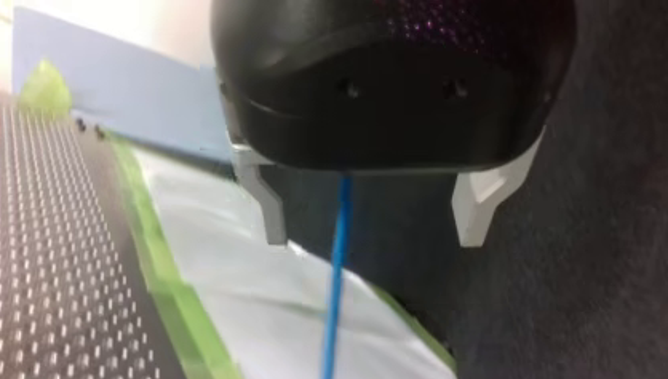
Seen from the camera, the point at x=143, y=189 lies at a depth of 27 in.
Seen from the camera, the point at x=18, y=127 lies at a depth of 26 in.
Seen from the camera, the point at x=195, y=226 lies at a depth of 26 in.
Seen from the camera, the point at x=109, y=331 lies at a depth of 15 in.
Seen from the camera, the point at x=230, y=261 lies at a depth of 24 in.
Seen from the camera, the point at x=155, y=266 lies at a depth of 20 in.
